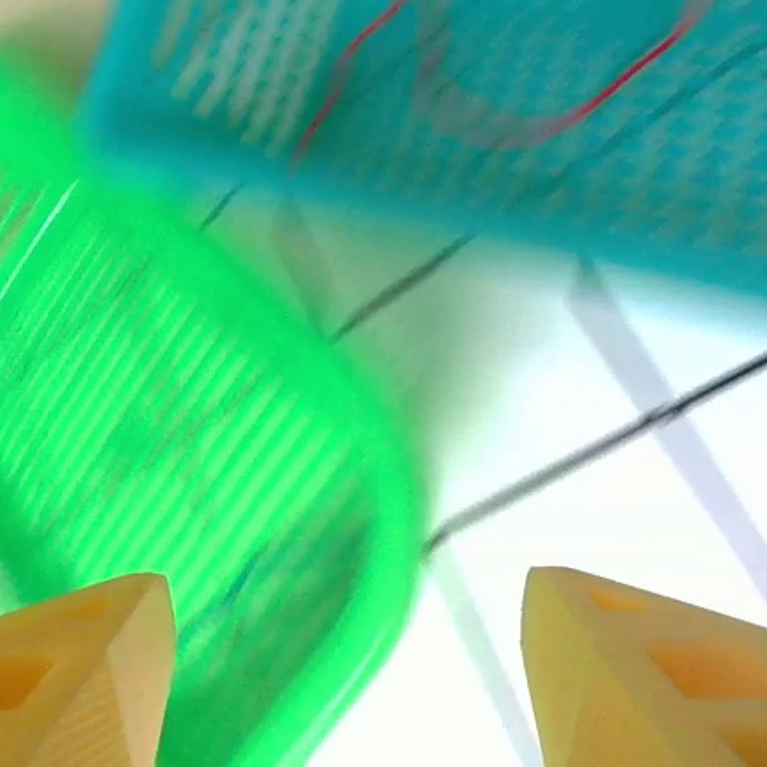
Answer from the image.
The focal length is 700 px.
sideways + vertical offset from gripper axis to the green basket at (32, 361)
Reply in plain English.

The alignment correction needed for the green basket at (32, 361) in the gripper's own frame is 18.3 cm to the left and 12.2 cm down.

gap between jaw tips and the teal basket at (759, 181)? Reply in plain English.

Measured from the fingertips, the teal basket at (759, 181) is 22.9 cm away.

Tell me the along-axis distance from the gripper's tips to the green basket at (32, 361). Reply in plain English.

The approach-axis offset between the TCP and the green basket at (32, 361) is 30.4 cm.

